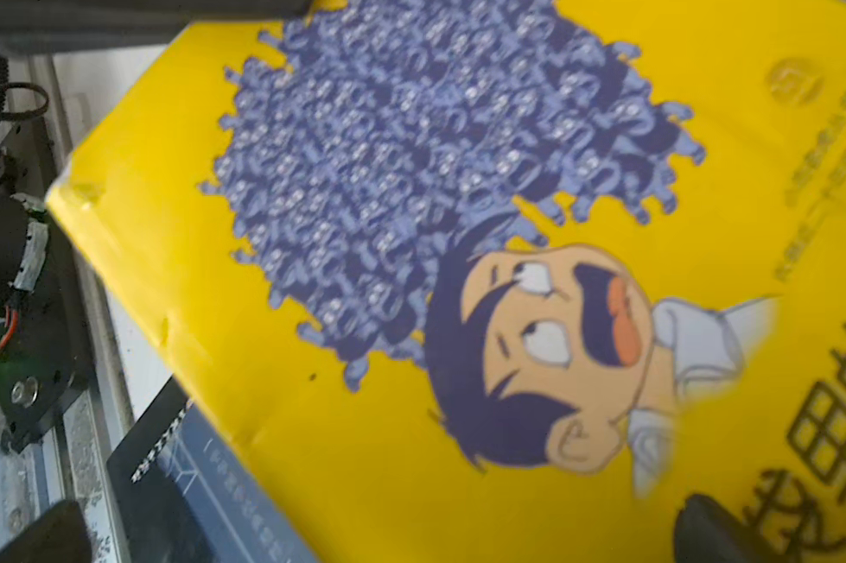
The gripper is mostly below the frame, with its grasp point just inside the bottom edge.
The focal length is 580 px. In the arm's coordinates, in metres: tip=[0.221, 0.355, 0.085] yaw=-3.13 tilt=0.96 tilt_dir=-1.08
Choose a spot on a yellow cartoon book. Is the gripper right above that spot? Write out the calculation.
Yellow cartoon book: at (576, 235)
Where the gripper would land: (432, 522)
Error right in the picture ≈ 0.031 m
Error up in the picture ≈ 0.052 m
Picture right, in the arm's axes = (cos(yaw), sin(yaw)) = (cos(-3.13), sin(-3.13)) = (-1.000, -0.012)
Picture up, in the arm's axes = (-sin(yaw), cos(yaw)) = (0.012, -1.000)
Move = error right × picture right + error up × picture up = 0.031 × (-1.000, -0.012) + 0.052 × (0.012, -1.000) = (-0.030, -0.052) m
New position = tip + move = (0.221, 0.355) + (-0.030, -0.052) = (0.191, 0.303) m
Length of the move = √((-0.030)² + (-0.052)²) = 0.060 m
Lined up (within 0.02 m)? 0.060 ≥ 0.02, so no
